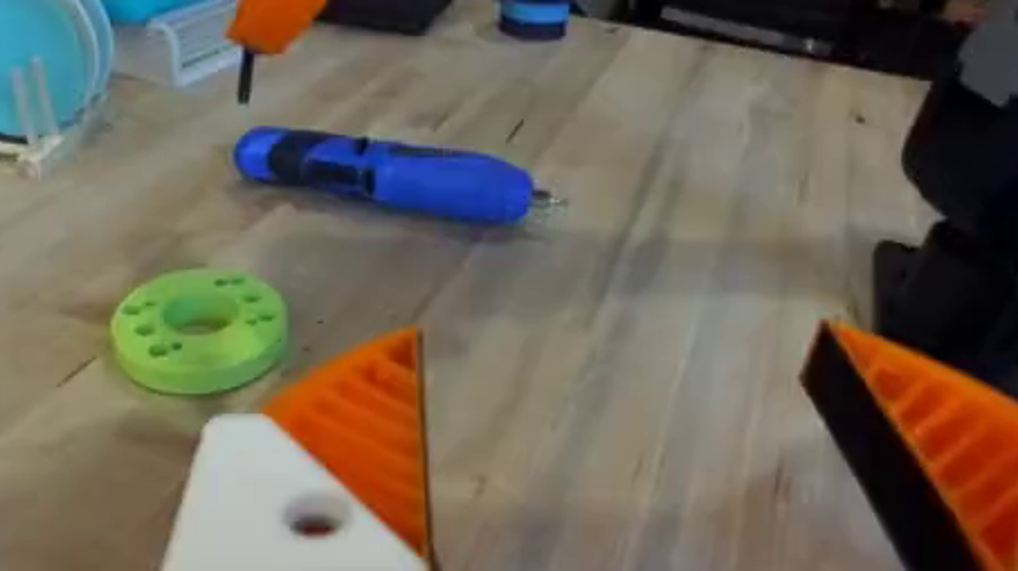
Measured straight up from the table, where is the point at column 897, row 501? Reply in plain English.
It's 18.6 cm up.
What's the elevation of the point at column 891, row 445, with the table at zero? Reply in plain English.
Its height is 19.2 cm.
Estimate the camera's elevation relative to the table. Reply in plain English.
The camera is at 28.7 cm.
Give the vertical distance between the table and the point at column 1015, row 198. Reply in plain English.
Its height is 11.9 cm.
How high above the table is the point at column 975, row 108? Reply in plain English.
It's 14.8 cm up.
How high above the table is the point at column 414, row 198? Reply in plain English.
It's 2.1 cm up.
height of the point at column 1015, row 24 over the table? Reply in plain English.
Its height is 18.6 cm.
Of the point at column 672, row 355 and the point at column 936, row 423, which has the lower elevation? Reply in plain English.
It's the point at column 672, row 355.
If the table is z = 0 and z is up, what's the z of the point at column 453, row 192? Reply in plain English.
It's 3.0 cm up.
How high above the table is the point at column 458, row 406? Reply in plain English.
It's 0.0 cm up.
